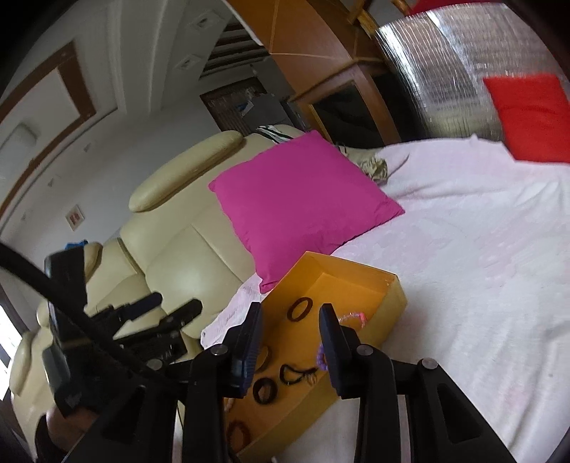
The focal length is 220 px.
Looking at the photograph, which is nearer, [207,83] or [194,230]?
[194,230]

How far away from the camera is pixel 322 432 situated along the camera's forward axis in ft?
0.653

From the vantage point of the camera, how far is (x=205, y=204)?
68.7cm

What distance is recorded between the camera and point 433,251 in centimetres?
32.6

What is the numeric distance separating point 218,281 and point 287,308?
246mm

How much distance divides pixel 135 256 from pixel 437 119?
136.4 centimetres

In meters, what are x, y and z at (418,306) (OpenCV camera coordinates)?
(0.183, 0.077, 0.263)

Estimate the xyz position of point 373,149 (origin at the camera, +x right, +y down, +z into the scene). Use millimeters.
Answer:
(331, -399, 749)

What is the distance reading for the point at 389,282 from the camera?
0.860ft

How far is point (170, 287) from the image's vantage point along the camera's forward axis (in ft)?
1.849

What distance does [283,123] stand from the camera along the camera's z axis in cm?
383.6

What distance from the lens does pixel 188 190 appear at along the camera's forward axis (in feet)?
2.289

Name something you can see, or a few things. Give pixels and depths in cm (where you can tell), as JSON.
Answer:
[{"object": "box", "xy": [395, 299], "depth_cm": 24.5}, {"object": "brown bangle", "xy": [300, 308]}]

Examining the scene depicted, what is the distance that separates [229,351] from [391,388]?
66mm

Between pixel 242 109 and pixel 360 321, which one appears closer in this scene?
pixel 360 321

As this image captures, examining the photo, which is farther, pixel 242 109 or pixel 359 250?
pixel 242 109

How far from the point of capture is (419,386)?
6.3 centimetres

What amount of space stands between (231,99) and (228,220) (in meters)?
4.584
